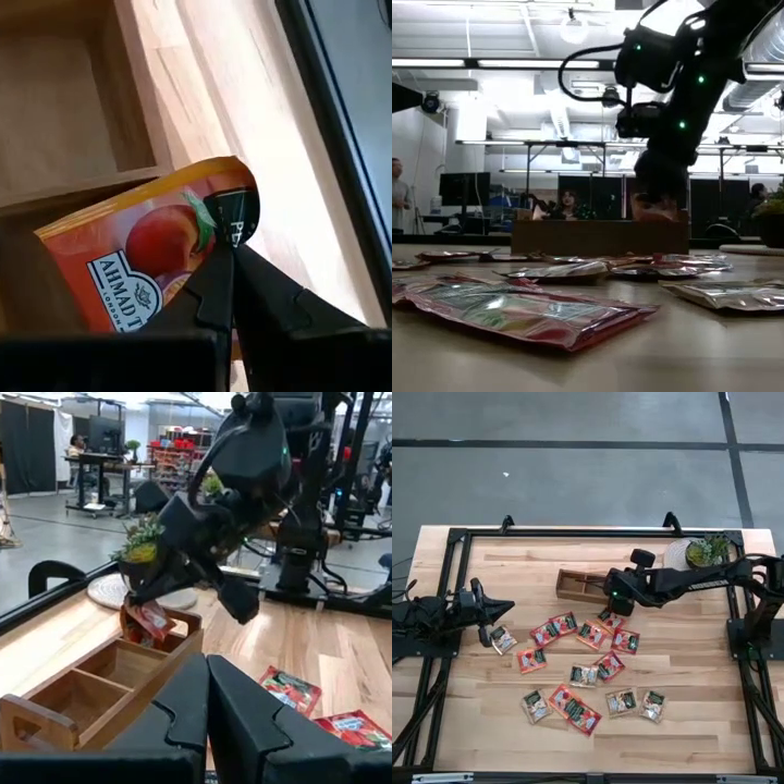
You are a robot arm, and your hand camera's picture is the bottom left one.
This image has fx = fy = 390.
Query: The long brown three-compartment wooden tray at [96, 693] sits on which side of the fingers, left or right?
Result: left
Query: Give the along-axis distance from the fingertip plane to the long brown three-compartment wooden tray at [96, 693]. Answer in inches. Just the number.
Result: 8.4
